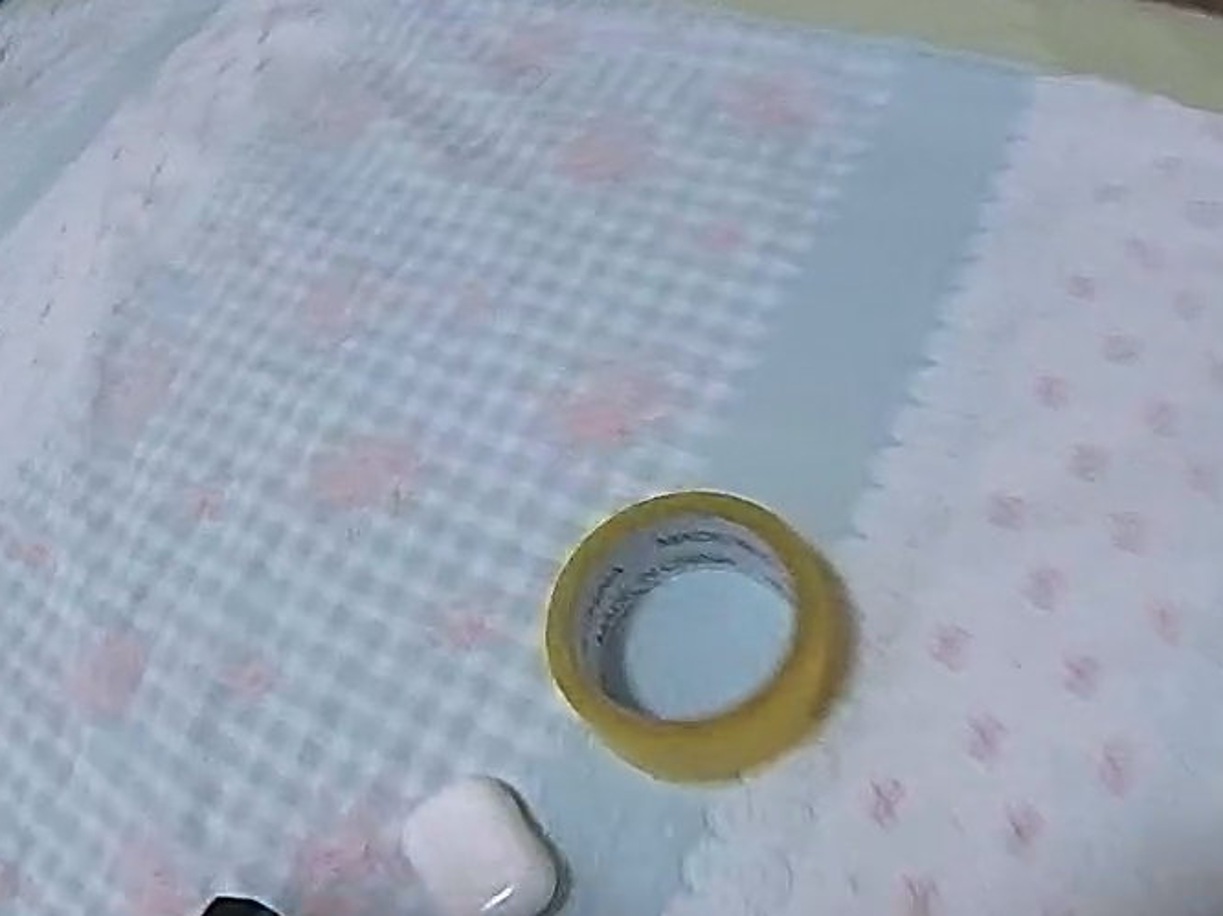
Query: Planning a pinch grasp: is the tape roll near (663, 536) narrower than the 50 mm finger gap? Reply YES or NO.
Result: NO
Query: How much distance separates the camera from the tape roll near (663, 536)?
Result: The camera is 400 mm from the tape roll near (663, 536).
